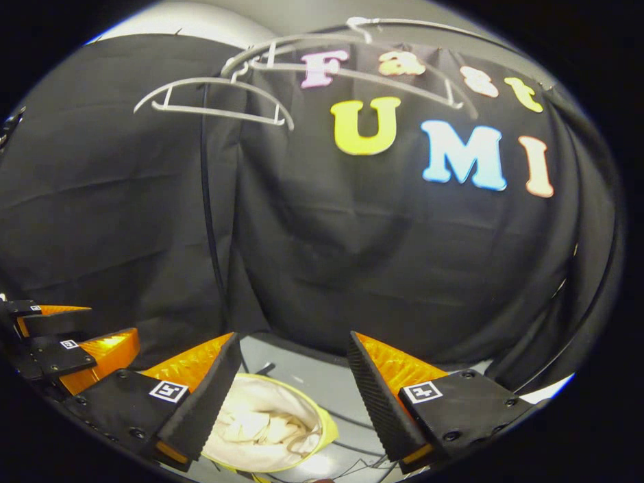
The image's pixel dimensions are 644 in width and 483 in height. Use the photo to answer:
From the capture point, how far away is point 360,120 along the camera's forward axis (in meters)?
0.765

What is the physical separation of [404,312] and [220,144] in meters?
1.221

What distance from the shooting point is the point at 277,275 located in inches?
38.42

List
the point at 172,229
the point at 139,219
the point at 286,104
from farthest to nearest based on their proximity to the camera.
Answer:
the point at 286,104 → the point at 172,229 → the point at 139,219

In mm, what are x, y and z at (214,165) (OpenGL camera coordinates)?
(-491, 408, -870)

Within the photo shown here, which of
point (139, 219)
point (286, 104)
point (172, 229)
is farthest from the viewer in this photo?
point (286, 104)

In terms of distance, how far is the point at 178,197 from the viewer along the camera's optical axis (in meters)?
0.751

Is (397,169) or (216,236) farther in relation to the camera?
(216,236)

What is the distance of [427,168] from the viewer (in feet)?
2.344

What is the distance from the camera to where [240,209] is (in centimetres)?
97.8

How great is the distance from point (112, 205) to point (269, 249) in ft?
2.379

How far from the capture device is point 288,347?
39.80 inches

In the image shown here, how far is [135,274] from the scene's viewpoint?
650 mm

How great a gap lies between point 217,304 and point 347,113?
1.199 meters

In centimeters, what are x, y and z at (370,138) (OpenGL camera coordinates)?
(20.6, 46.5, -76.8)

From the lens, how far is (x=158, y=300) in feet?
2.463

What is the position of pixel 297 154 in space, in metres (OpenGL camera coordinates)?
(-0.097, 0.431, -0.879)

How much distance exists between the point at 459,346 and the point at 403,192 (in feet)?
2.745

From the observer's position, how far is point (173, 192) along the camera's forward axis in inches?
28.71

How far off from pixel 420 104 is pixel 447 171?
339 mm

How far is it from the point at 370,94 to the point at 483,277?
0.964 meters

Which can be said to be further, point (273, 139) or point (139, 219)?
point (273, 139)
